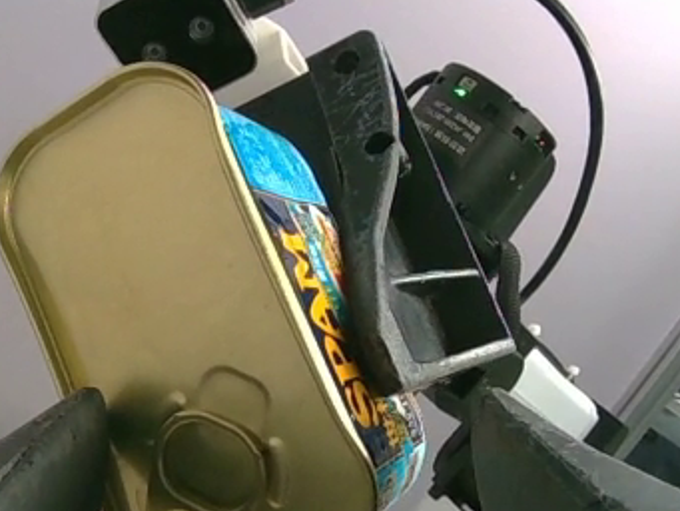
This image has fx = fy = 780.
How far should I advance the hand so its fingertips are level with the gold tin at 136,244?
2.3 centimetres along the approach axis.

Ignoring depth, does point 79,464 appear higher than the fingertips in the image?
No.

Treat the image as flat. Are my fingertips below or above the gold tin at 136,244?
In the image, the fingertips are below the gold tin at 136,244.

